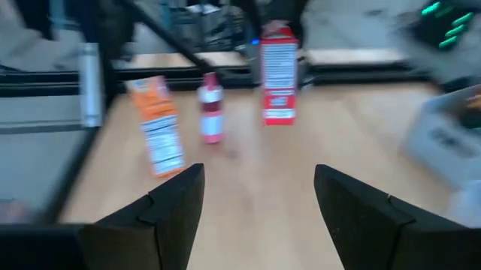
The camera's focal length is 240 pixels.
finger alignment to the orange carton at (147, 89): 12.3 cm left, 0.1 cm up
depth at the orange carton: 29.7 cm
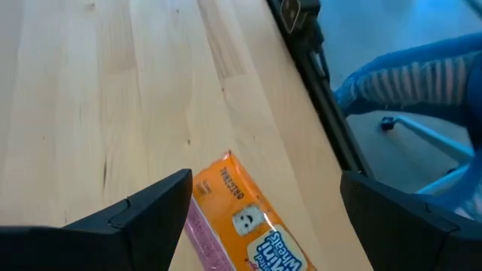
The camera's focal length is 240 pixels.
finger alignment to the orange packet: 1.1 cm left, 2.3 cm down
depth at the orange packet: 10.7 cm
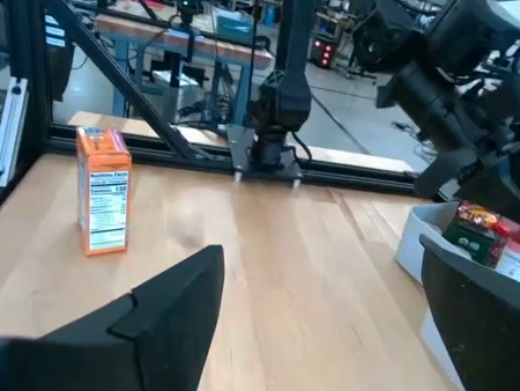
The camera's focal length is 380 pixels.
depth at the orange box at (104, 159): 36.2 cm
